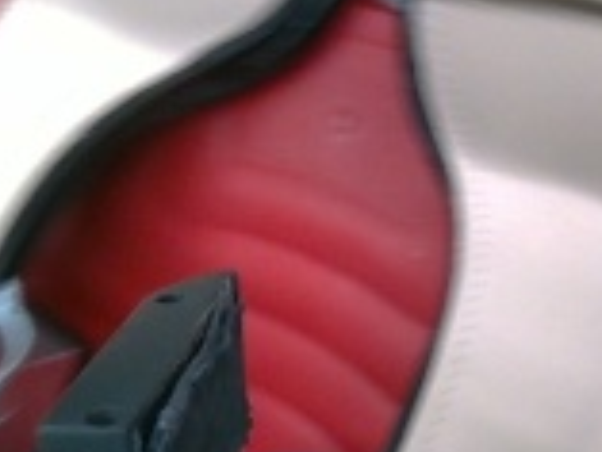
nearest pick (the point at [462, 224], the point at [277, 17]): point at [462, 224]
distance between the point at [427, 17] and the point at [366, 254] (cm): 5.6
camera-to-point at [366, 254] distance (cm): 19.7
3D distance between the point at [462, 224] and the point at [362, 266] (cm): 4.2
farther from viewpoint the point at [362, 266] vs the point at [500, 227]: point at [362, 266]
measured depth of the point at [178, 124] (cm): 22.4
